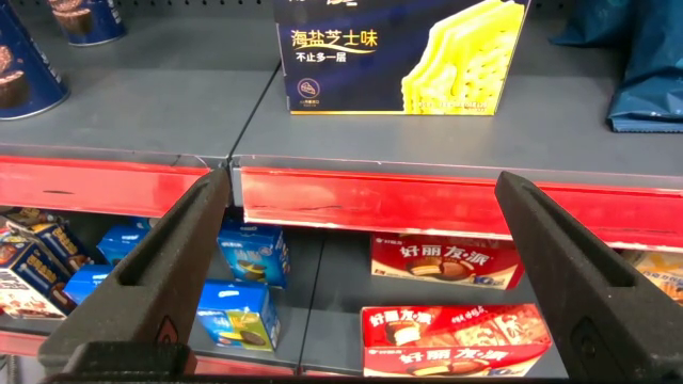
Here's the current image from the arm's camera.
Operator: Tell me which of the dark blue biscuit box at [400, 53] and the spot at pixel [529, 101] sits nearer to the lens.
Robot: the dark blue biscuit box at [400, 53]
Operator: Tell me which of the spot at pixel [234, 255] and the spot at pixel [46, 196] sits nearer to the lens.
Robot: the spot at pixel [46, 196]
Operator: Tell me which of the spot at pixel [27, 237] and the spot at pixel [69, 201] sits nearer to the lens.
Robot: the spot at pixel [69, 201]
Operator: The spot at pixel [247, 257] is how far from the camera? Round it.
Robot: 57 cm
